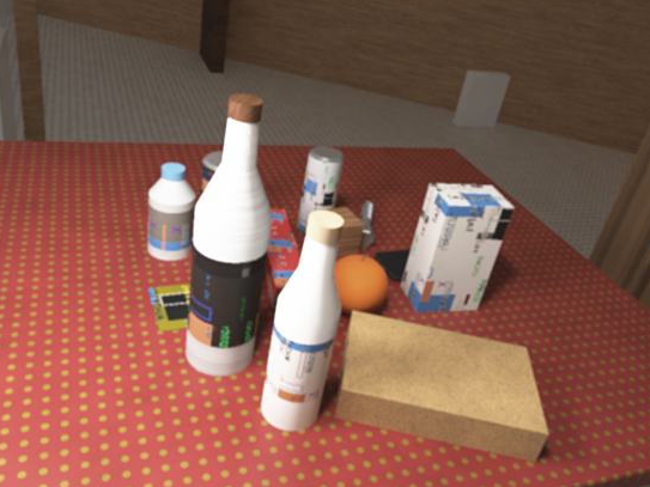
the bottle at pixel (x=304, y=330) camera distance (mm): 554
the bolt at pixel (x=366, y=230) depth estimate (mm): 940
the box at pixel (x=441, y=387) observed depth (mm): 651
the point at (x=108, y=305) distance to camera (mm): 736
